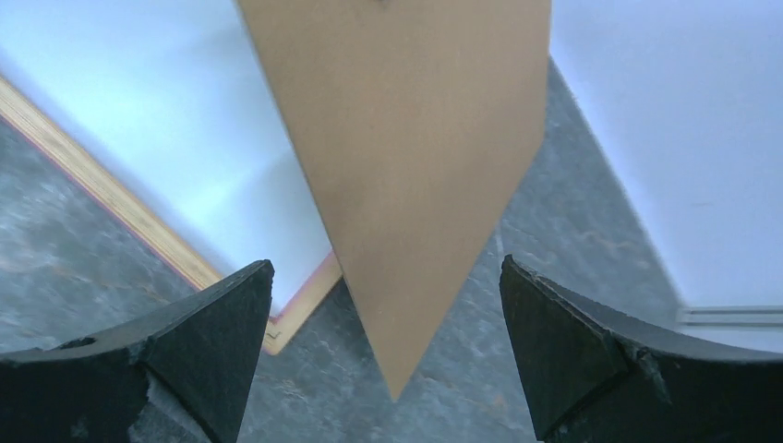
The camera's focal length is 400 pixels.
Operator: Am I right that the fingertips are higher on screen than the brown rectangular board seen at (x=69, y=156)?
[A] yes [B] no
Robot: B
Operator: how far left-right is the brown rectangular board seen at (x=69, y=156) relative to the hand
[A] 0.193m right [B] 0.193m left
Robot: B
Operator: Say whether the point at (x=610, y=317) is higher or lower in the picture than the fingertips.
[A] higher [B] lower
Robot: B
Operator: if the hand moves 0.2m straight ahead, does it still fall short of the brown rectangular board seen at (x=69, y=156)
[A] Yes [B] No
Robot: B
